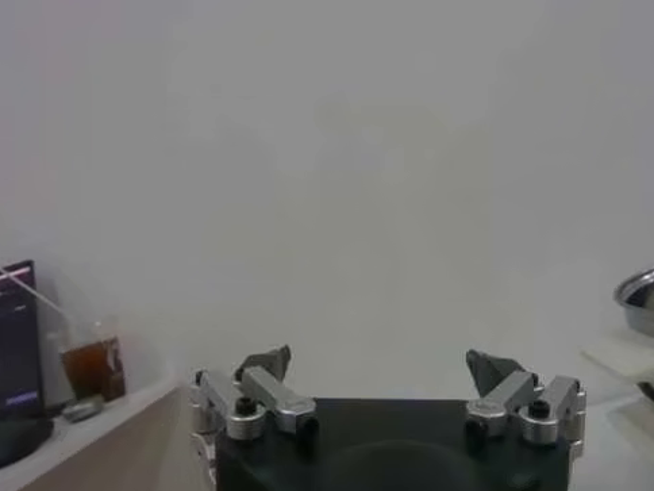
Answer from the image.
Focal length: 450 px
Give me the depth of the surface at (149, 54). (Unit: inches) The depth is 29.7 inches.
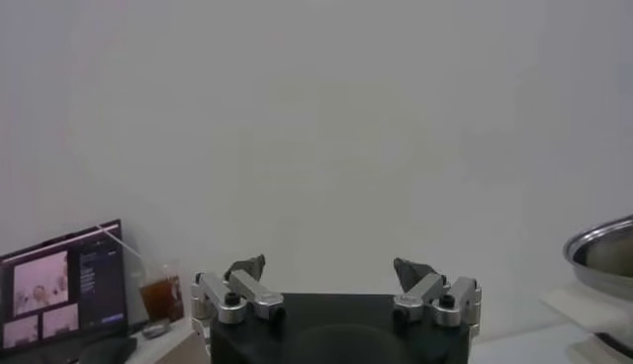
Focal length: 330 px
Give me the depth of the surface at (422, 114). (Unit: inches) The depth is 26.2 inches.
